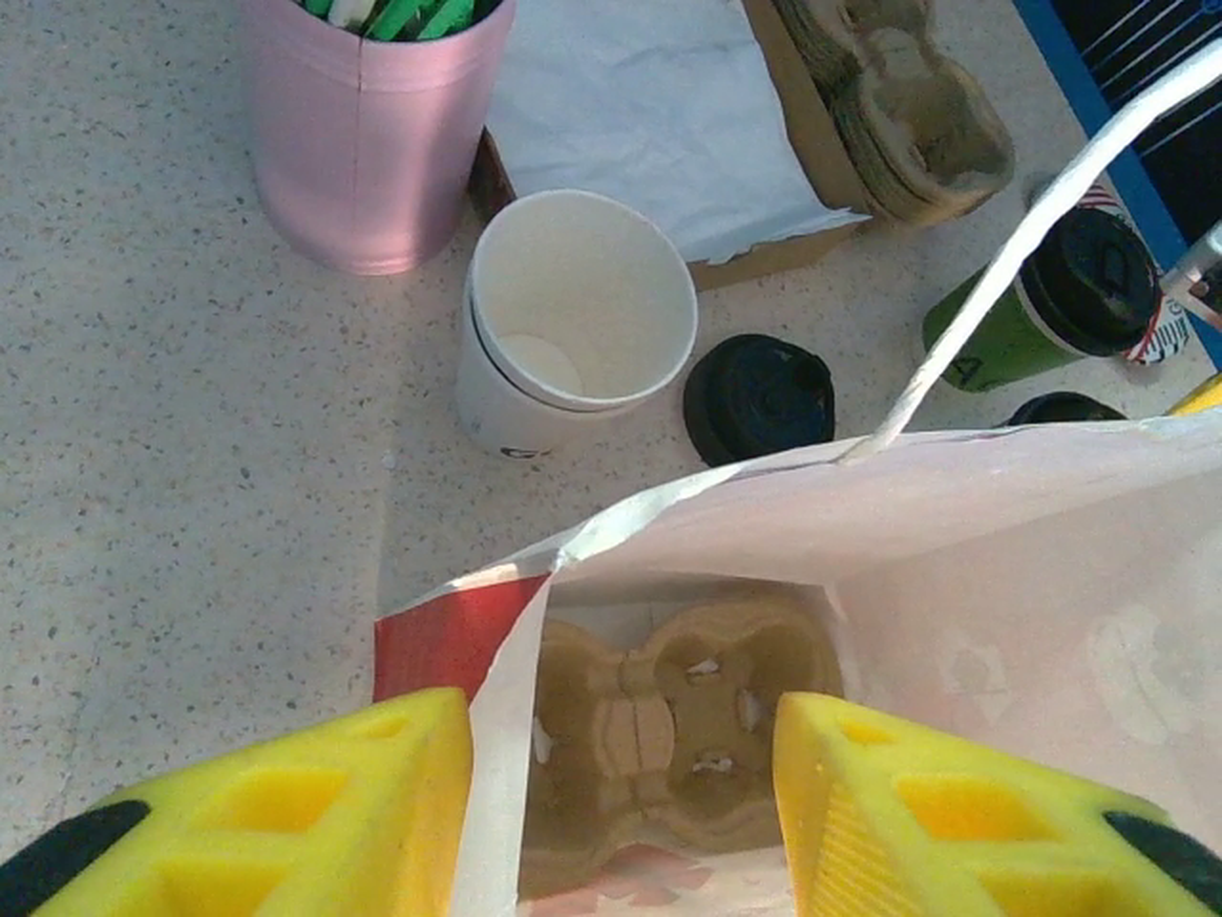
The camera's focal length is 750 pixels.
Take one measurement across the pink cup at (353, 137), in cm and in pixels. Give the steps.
Physical span ≈ 9.6 cm
Opposite edges: (252, 137), (478, 137)
Span in the image = 478 - 252 = 226 px
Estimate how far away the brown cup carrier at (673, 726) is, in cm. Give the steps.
Physical span ≈ 10.2 cm
Opposite edges: (660, 624), (689, 851)
Span in the image = √((689 - 660)² + (851 - 624)²) = 229 px
Depth = focal length · physical span / span in the image = 750 · 10.2 / 229 = 33.4 cm
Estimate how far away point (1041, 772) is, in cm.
6.9
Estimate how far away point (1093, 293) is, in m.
0.383
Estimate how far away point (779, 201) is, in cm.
45.2
